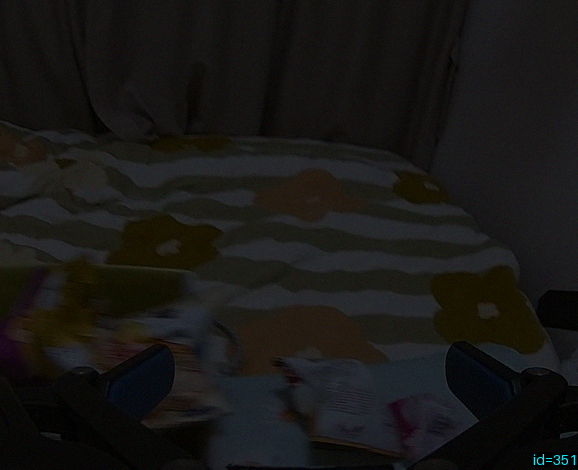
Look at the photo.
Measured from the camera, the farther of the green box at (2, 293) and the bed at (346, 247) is the bed.
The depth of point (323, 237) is 38.9 in.
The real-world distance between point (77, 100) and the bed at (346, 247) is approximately 39.9 in.
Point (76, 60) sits 46.1 in from the camera.
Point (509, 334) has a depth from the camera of 31.0 in.
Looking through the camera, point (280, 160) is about 47.5 in away.
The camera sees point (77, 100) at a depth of 49.7 in.
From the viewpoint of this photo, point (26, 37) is 42.7 in away.
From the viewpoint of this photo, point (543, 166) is 41.3 in away.
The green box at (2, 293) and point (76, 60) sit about 43.8 in from each other.
